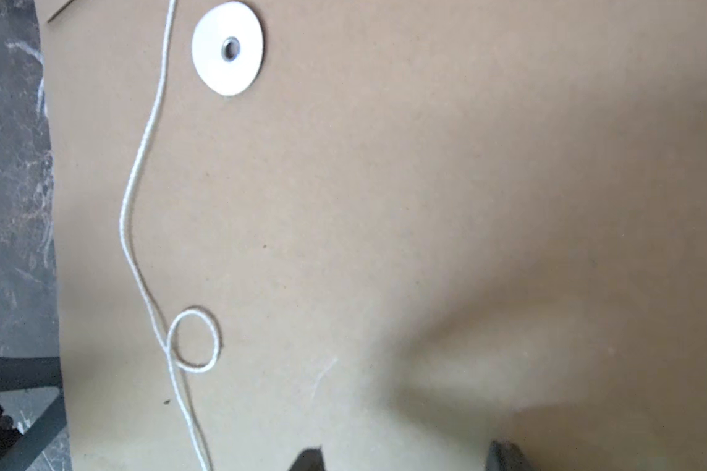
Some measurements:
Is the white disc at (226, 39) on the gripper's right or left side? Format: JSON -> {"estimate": "left"}
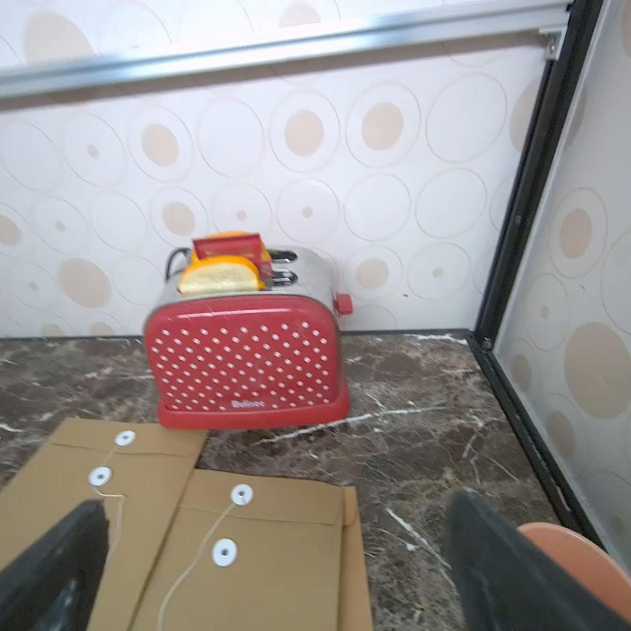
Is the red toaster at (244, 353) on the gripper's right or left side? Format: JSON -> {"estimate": "left"}
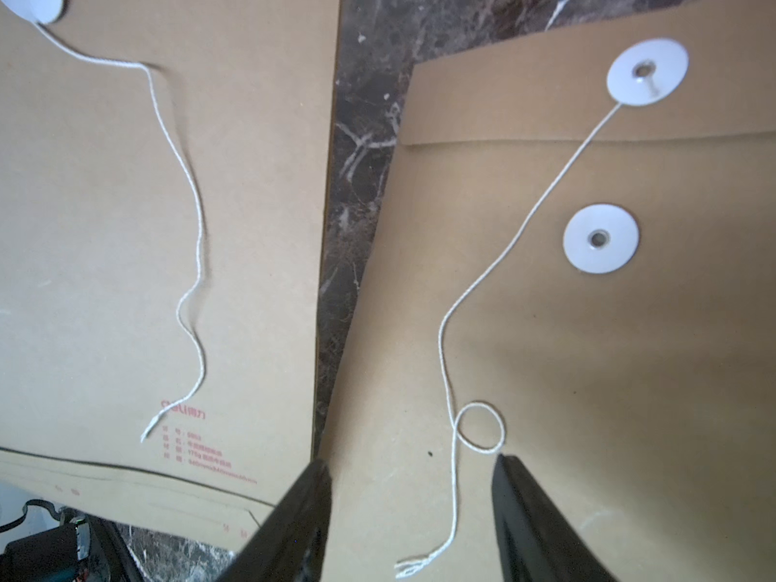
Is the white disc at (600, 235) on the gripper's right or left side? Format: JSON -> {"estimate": "right"}
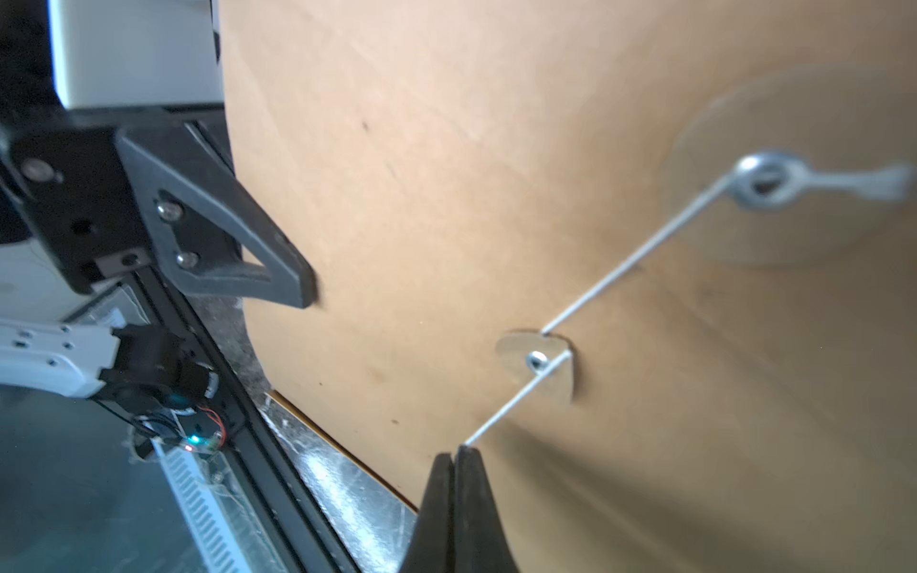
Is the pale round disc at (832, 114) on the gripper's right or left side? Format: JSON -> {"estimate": "right"}
